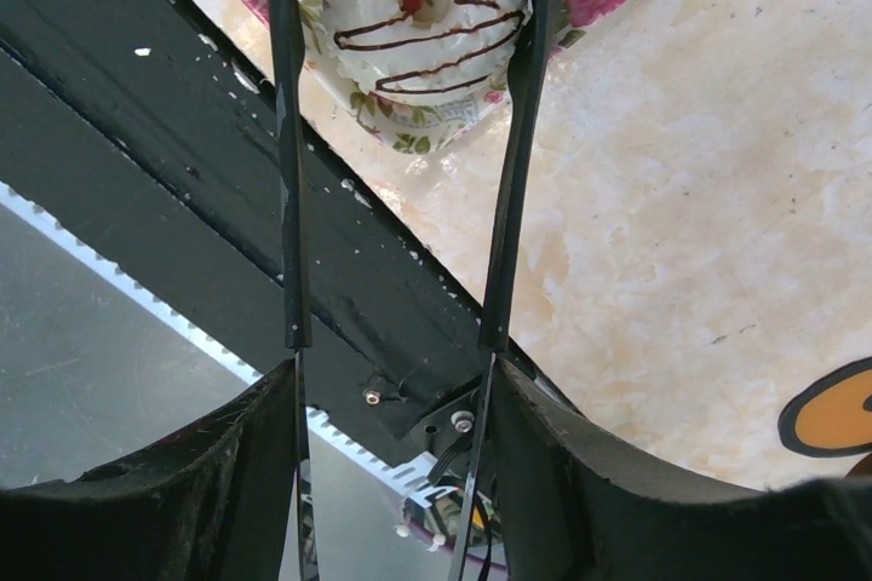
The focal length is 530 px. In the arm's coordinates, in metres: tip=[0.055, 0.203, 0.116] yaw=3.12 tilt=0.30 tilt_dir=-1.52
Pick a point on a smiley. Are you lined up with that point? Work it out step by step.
Smiley: pixel (858, 410)
Where the gripper would land: (405, 212)
Error right in the picture ≈ 0.265 m
Error up in the picture ≈ -0.118 m
Picture right, in the arm's axes = (cos(yaw), sin(yaw)) = (cos(3.12), sin(3.12)) = (-1.000, 0.022)
Picture up, in the arm's axes = (-sin(yaw), cos(yaw)) = (-0.022, -1.000)
Move = error right × picture right + error up × picture up = 0.265 × (-1.000, 0.022) + (-0.118) × (-0.022, -1.000) = (-0.262, 0.124) m
Goal = tip + move = (0.055, 0.203) + (-0.262, 0.124) = (-0.207, 0.327) m
Length of the move = √((-0.262)² + 0.124²) = 0.290 m
Lined up (within 0.02 m)? 0.290 ≥ 0.02, so no
